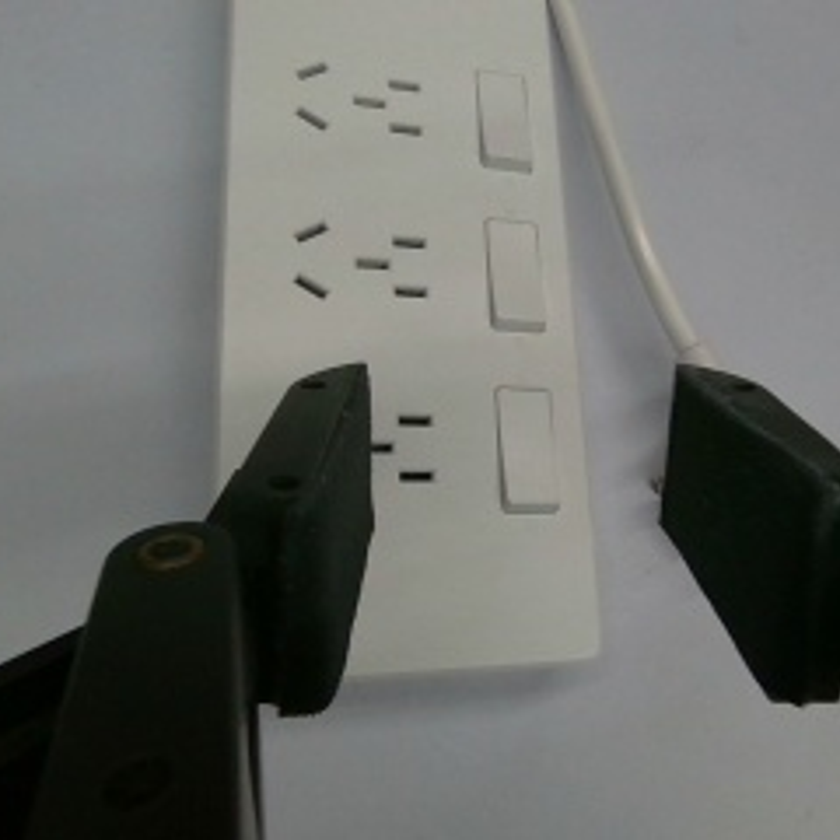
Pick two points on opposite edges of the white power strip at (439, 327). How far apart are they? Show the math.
Real span ~ 8.3 cm
Opposite edges: (223, 346), (572, 317)
Span in the image = sqrt((572 - 223)**2 + (346 - 317)**2) = 350 px
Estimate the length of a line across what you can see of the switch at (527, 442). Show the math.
Real span ~ 2.9 cm
Opposite edges: (524, 388), (531, 511)
Span in the image = sqrt((531 - 524)**2 + (511 - 388)**2) = 123 px
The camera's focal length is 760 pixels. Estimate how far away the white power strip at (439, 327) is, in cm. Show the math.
Depth = focal length * real span / span in the image = 760 * 8.3 / 350 = 18.0 cm
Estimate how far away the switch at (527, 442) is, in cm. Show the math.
Depth = focal length * real span / span in the image = 760 * 2.9 / 123 = 17.9 cm
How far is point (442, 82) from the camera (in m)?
0.20
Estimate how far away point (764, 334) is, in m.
0.24
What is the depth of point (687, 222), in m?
0.24
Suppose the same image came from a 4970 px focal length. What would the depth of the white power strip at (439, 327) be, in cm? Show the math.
Depth = focal length * real span / span in the image = 4970 * 8.3 / 350 = 117.9 cm
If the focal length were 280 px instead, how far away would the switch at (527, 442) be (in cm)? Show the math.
Depth = focal length * real span / span in the image = 280 * 2.9 / 123 = 6.6 cm
